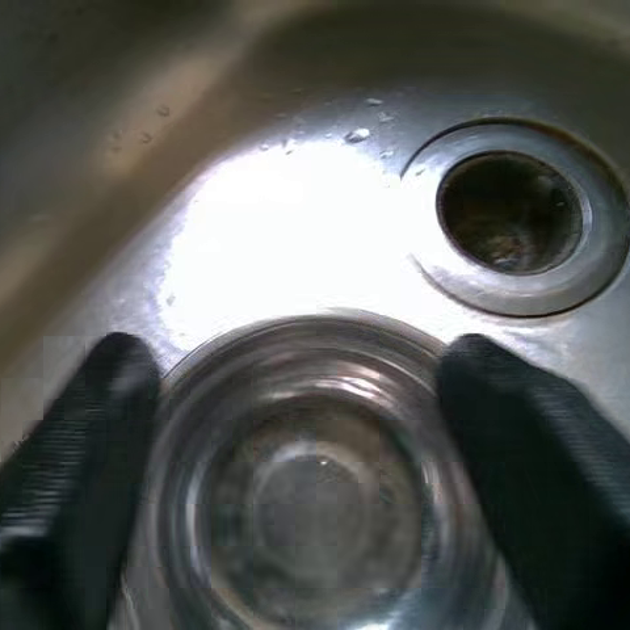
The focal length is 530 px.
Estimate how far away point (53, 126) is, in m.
0.228
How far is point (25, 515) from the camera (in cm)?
5.6
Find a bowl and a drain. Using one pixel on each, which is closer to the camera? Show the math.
Bowl: at (311, 486), depth: about 17.4 cm
Drain: at (511, 210), depth: about 24.0 cm
Comparison: 17.4 < 24.0
Answer: bowl
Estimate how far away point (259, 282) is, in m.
0.227
